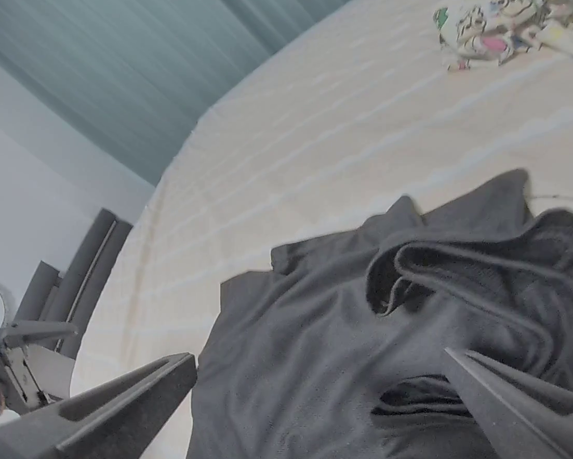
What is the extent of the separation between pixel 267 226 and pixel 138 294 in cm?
38.1

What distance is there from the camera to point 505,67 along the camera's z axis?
0.196 metres

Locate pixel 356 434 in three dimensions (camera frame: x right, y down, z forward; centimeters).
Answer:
(3.7, 11.5, 12.6)

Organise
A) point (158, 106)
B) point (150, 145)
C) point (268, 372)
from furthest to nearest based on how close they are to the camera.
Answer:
point (150, 145) > point (158, 106) > point (268, 372)

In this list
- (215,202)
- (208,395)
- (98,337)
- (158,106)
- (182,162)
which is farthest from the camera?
(158,106)

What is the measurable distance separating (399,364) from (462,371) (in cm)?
6.4

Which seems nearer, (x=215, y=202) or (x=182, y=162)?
(x=215, y=202)

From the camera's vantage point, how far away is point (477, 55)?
0.214 metres

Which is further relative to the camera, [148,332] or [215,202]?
[215,202]

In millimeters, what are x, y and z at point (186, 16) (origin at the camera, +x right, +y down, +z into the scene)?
(-597, -1204, 1250)

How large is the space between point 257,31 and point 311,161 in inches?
55.35

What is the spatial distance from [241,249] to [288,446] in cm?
24.0

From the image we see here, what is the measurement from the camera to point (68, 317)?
5.420 feet

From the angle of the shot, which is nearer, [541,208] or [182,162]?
[541,208]

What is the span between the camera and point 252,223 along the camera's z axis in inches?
14.46

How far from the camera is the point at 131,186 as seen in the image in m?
2.298

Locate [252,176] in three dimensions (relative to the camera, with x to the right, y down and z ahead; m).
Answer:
(-0.058, -0.088, 0.453)

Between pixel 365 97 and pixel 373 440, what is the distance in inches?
15.13

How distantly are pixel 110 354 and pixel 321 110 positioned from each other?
621 millimetres

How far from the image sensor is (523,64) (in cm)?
18.1

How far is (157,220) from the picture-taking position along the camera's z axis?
766mm

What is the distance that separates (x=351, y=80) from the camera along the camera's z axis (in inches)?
16.14

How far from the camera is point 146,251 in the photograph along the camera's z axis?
65.3cm
